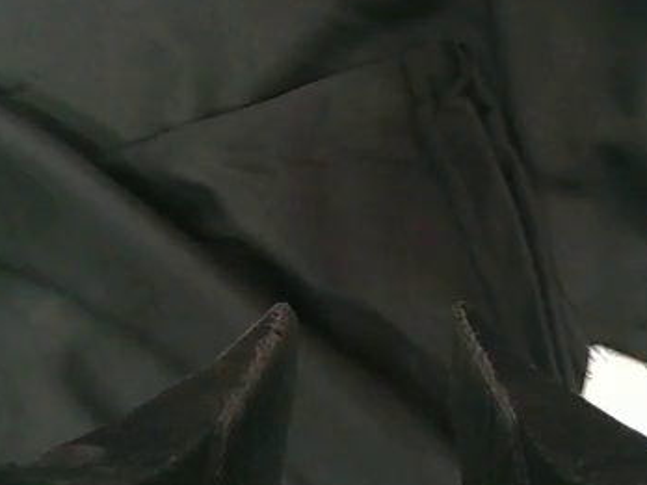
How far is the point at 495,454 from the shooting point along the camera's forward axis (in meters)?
0.086

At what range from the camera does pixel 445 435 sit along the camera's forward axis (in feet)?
0.680

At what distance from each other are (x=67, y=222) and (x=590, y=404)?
16.6 cm

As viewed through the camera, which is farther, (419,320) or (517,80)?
(419,320)

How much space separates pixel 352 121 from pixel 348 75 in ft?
0.038

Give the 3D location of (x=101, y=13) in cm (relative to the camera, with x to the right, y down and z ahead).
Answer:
(-5.8, -6.0, 19.4)

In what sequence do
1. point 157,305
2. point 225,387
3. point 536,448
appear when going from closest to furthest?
1. point 536,448
2. point 225,387
3. point 157,305

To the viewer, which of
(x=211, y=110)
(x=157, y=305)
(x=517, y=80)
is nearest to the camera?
(x=517, y=80)

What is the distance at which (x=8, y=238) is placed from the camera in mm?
220

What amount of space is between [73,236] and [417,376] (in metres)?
0.107

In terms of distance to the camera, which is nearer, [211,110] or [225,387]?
[225,387]

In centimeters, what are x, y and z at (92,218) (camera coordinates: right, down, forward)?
(-6.6, -0.7, 21.4)

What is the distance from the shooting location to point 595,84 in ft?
0.552

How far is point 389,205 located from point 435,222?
0.013 meters

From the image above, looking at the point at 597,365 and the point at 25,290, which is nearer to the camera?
the point at 597,365

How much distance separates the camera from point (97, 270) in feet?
0.718

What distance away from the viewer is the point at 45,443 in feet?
0.809

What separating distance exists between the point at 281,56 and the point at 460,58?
0.045m

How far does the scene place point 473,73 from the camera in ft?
0.571

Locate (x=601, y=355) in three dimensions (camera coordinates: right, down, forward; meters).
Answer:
(0.074, 0.030, 0.189)

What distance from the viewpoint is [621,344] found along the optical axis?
187 mm

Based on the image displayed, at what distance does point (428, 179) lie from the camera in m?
0.185

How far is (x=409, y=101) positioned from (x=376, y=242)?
1.52 inches
